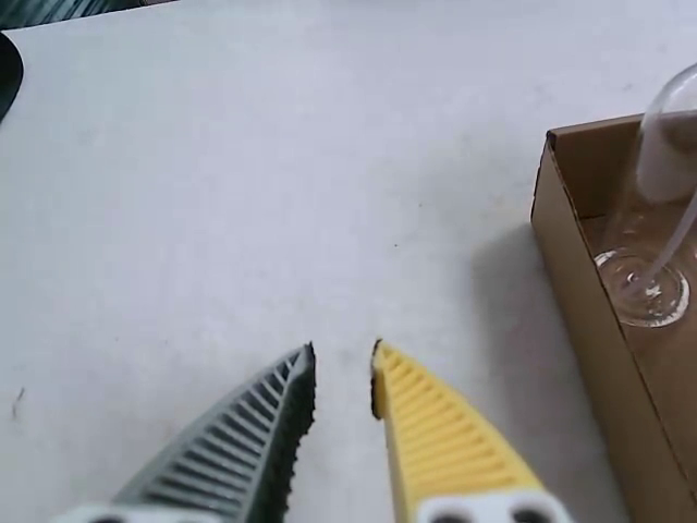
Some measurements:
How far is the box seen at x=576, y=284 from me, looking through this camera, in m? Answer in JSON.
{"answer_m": 0.179}
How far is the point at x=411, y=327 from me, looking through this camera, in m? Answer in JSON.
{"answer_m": 0.219}
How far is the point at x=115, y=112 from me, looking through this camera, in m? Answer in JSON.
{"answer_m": 0.338}
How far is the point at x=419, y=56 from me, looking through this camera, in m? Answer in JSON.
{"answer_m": 0.320}
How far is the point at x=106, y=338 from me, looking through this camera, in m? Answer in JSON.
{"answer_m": 0.238}
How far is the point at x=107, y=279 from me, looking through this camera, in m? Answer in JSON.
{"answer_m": 0.257}
